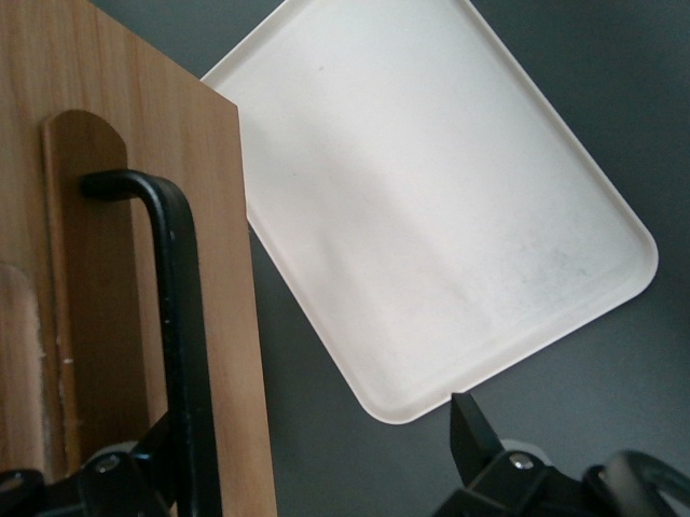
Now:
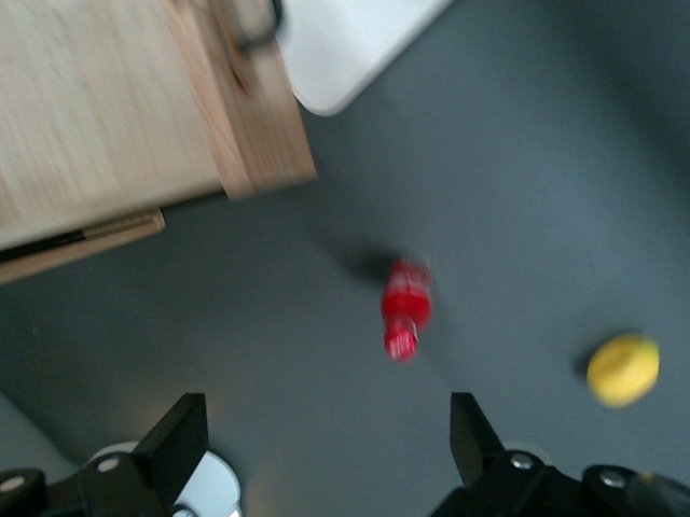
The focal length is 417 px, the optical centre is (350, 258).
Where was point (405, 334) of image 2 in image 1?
out of view
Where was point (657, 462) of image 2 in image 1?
out of view
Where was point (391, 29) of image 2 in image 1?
[496, 339]
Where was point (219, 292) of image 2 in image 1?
out of view
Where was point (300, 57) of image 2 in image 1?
[370, 342]
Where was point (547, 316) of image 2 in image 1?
out of view
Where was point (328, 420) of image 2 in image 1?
out of view
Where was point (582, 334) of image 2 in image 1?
out of view
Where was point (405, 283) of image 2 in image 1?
out of view
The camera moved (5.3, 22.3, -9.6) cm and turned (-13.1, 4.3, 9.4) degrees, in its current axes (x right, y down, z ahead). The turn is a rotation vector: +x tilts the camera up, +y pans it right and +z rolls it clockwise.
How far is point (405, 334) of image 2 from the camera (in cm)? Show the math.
Match in image 1: out of view, so can't triangulate
Depth by eye ≈ 36.1 cm
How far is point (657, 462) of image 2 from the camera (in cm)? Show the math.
Match in image 1: out of view, so can't triangulate
Depth by eye ≈ 55.3 cm
